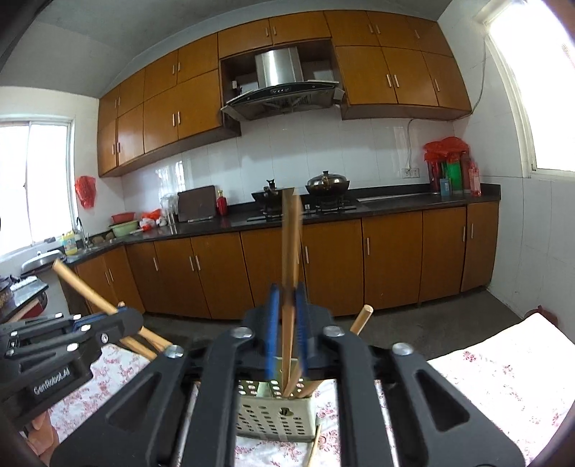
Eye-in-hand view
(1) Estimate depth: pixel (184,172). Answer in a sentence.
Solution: It's 1.96 m away.
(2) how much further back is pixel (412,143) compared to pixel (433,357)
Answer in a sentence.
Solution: My estimate is 0.73 m.
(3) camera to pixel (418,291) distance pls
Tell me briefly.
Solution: Close to 1.32 m.
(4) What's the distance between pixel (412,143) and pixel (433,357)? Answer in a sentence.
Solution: It's about 1.67 m.
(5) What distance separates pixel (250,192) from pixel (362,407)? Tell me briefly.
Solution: Estimated: 1.93 m.
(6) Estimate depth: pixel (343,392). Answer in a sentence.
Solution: That's 0.05 m.
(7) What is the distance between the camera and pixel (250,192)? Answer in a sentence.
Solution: It's 1.90 m away.
